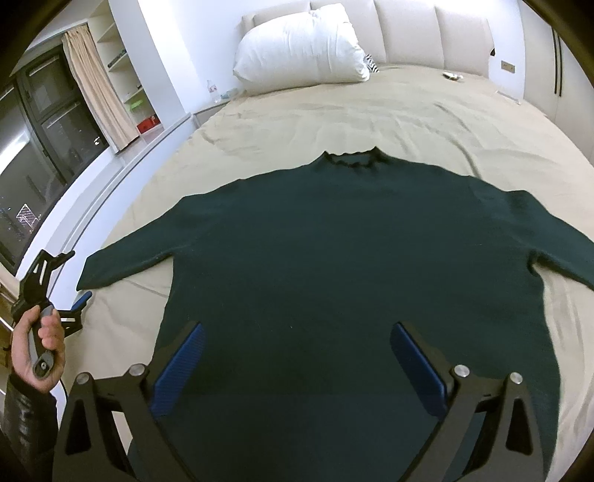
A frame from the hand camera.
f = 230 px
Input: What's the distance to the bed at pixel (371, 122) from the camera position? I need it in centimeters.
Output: 48.2 centimeters
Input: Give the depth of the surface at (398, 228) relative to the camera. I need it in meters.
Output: 0.256 meters
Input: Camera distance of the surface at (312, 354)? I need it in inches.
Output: 7.5 inches
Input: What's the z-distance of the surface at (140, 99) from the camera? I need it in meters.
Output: 1.377 meters
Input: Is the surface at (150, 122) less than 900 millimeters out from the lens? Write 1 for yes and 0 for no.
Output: 0
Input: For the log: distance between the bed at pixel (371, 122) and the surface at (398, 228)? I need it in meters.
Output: 0.378 meters
